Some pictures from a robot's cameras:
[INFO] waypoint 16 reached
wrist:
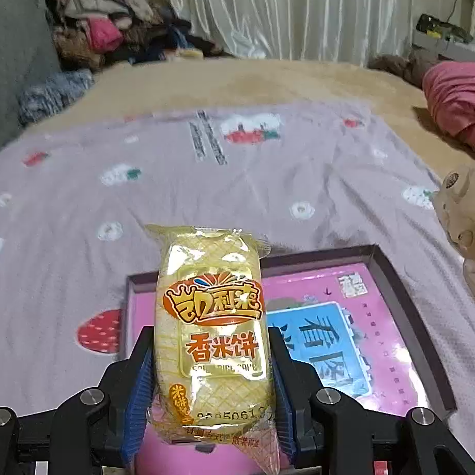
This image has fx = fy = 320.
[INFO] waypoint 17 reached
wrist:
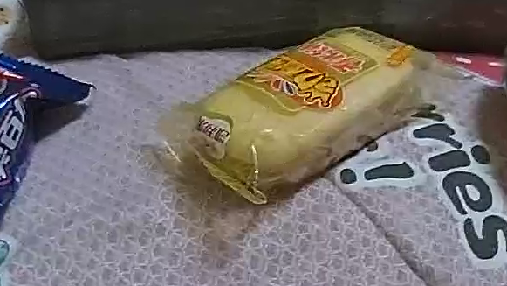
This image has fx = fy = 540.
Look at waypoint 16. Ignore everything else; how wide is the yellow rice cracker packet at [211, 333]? Probably around 3.8 centimeters.
